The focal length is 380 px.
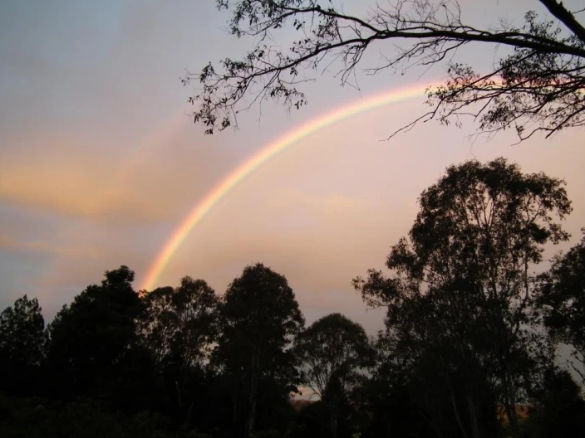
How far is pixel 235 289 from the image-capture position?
109ft

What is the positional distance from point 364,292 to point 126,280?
25.4m

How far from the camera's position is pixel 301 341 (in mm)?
38281

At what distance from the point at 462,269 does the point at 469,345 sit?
3.80 m

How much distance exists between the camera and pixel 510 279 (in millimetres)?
18151

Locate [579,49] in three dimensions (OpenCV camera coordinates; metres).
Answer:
(2.91, -1.72, 3.88)

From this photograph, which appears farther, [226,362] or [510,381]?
[226,362]

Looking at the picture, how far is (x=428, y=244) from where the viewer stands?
20.5 meters

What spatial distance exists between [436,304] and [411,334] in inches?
95.1

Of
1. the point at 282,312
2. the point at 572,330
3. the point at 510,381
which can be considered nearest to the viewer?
the point at 510,381

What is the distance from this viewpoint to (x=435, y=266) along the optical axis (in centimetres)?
2042

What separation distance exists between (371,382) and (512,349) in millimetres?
17710

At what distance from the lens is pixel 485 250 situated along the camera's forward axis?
1877 centimetres

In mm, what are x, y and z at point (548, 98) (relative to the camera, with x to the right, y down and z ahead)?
(3235, -1526, 4831)

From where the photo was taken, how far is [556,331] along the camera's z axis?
20.3 m

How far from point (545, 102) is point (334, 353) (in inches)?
1396

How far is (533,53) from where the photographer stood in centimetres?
473

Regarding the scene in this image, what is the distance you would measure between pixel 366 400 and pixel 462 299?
899 inches

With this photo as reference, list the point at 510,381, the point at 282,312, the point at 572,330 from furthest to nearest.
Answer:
the point at 282,312 → the point at 572,330 → the point at 510,381

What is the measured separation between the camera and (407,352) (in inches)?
880

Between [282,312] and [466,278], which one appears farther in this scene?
[282,312]

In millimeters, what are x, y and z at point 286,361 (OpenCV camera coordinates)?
(-546, 12442, 33541)
